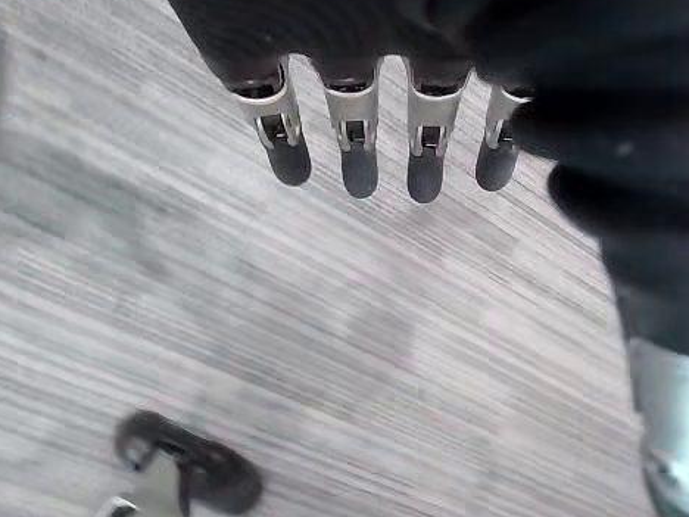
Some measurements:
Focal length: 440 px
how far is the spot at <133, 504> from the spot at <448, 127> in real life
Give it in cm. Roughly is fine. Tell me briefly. Between the spot at <448, 127> and the spot at <133, 504>, the distance is 48 cm.
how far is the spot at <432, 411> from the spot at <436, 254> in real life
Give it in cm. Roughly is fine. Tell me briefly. Between the spot at <436, 254> and the spot at <432, 411>, the distance is 22 cm.
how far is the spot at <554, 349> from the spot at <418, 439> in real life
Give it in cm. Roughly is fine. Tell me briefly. Between the spot at <418, 439> and the spot at <554, 349>, the distance is 25 cm.
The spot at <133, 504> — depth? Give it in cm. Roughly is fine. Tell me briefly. The spot at <133, 504> appears at a camera distance of 45 cm.
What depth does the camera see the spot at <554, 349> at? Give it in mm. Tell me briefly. The estimated depth of the spot at <554, 349> from the camera is 630 mm.
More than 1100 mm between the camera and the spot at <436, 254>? No.
